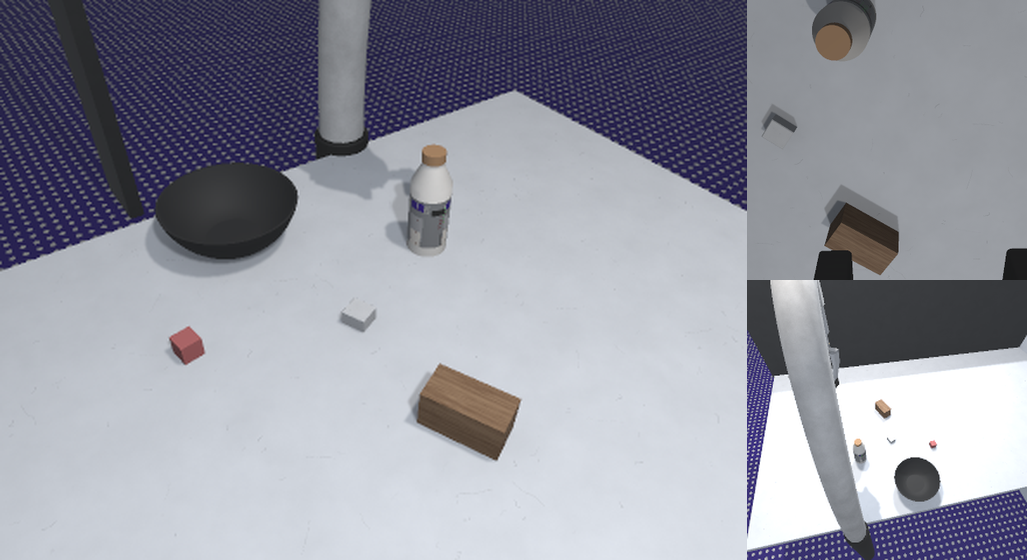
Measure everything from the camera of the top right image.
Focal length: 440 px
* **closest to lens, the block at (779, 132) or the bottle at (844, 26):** the bottle
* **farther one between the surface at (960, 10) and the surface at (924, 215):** the surface at (924, 215)
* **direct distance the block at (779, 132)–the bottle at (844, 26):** 215 millimeters
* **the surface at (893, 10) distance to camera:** 509 millimeters
